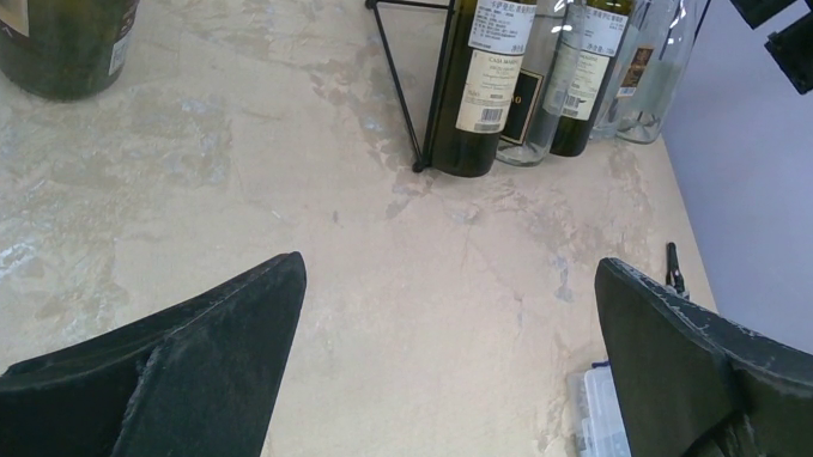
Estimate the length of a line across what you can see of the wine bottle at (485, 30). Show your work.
True size ≈ 7.1 cm
Edge pixels: (451, 22), (527, 40)
Size in pixels = √((527 - 451)² + (40 - 22)²) = 78 px
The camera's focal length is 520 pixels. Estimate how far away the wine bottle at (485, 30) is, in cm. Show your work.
Distance = focal length · true size / size in pixels = 520 · 7.1 / 78 = 47.3 cm
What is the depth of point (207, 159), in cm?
41.6
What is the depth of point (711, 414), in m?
0.080
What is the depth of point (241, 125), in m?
0.441
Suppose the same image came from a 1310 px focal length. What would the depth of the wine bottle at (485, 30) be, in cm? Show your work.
Distance = focal length · true size / size in pixels = 1310 · 7.1 / 78 = 119.2 cm
